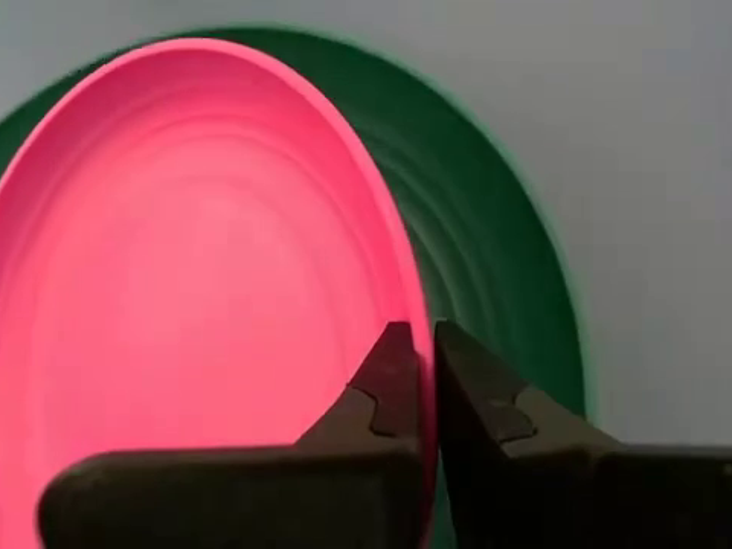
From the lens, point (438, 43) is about two hundred eleven millimetres away.
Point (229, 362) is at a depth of one hundred forty-one millimetres.
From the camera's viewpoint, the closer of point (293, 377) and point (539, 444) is point (539, 444).
